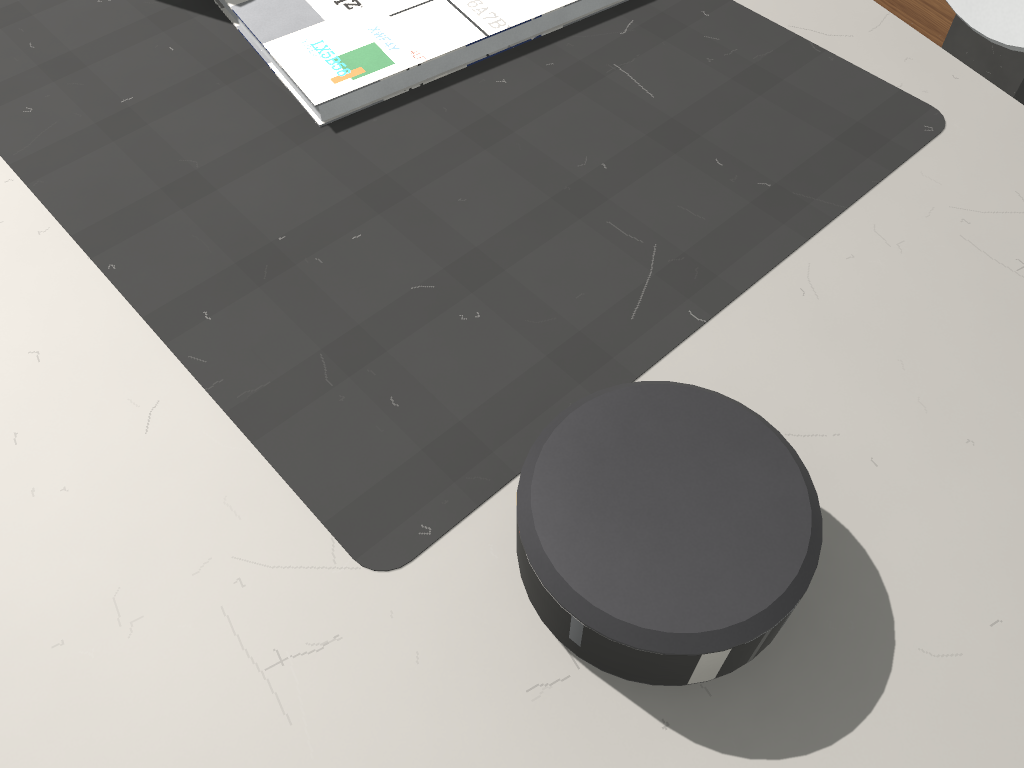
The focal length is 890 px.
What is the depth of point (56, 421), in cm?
30.5
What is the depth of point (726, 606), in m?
0.23
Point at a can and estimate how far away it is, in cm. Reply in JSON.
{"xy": [665, 531], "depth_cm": 24.1}
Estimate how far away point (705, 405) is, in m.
0.26
